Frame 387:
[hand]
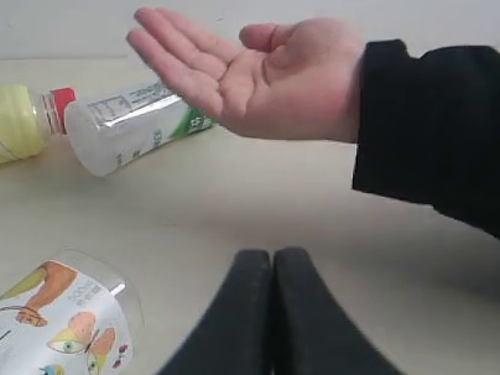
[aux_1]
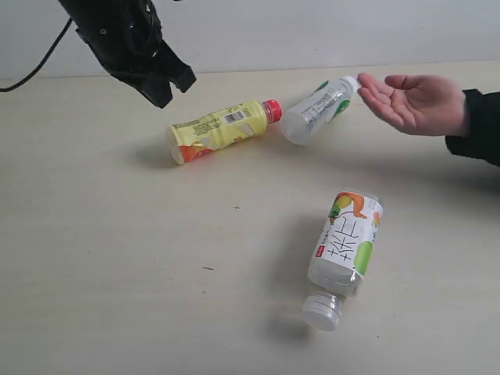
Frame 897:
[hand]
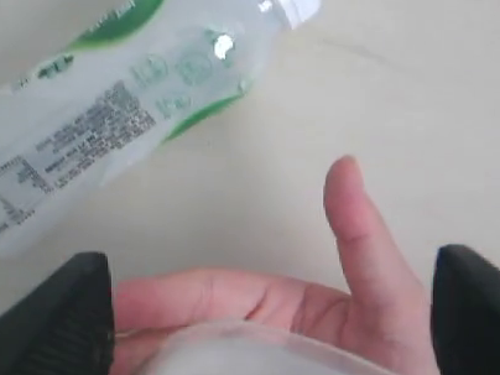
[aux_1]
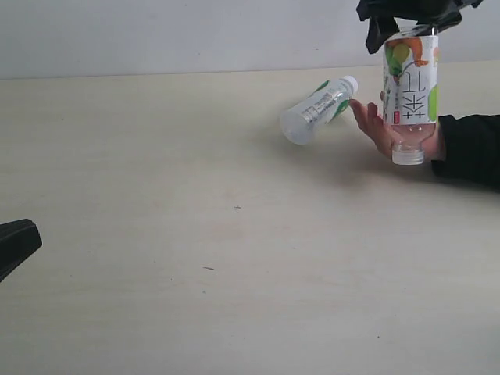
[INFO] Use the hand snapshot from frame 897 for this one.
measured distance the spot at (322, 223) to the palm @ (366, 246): 4 in
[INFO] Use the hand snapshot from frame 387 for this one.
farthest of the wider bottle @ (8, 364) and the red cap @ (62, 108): The red cap
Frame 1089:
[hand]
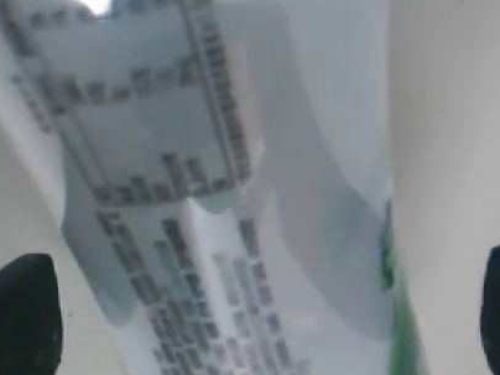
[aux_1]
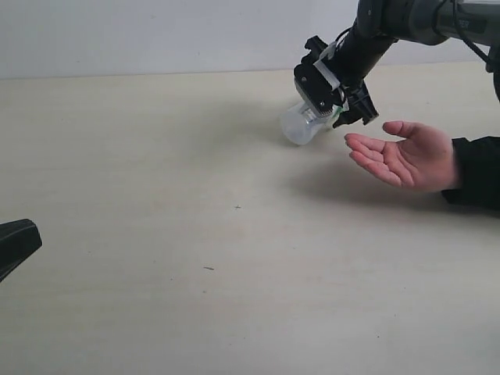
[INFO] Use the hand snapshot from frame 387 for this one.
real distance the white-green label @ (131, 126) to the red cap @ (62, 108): 3 in
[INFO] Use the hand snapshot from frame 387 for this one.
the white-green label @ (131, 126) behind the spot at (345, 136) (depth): 6 in
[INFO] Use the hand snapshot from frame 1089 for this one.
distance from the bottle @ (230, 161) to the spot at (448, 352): 8 in
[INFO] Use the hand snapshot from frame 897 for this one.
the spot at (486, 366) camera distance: 4 in
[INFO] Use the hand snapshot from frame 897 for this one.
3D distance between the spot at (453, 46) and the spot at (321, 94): 3 in
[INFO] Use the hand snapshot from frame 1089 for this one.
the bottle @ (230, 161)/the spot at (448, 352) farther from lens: The spot at (448, 352)
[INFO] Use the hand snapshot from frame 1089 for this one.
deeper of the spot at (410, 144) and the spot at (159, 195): The spot at (410, 144)
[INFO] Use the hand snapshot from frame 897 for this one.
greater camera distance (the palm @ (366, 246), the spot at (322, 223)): The spot at (322, 223)
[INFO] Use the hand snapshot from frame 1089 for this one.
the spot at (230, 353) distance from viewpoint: 4 in
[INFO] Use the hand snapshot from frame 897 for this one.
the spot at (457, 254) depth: 4 in
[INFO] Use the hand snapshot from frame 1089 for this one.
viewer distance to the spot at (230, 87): 3 in
